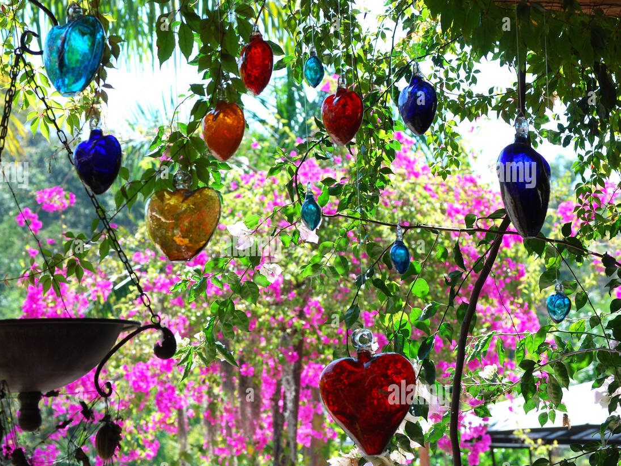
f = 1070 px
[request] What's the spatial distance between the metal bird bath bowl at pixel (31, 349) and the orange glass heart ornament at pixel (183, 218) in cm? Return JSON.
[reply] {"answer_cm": 30}
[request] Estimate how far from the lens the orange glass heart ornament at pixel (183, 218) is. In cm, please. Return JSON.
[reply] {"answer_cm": 162}
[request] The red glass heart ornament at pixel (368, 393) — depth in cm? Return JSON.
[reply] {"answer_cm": 159}
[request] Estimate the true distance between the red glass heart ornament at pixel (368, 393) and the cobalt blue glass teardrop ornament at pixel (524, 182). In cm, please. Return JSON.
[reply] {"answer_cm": 38}
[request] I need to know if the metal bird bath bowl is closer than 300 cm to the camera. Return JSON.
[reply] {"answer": true}
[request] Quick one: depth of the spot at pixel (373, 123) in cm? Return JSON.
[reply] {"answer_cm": 219}
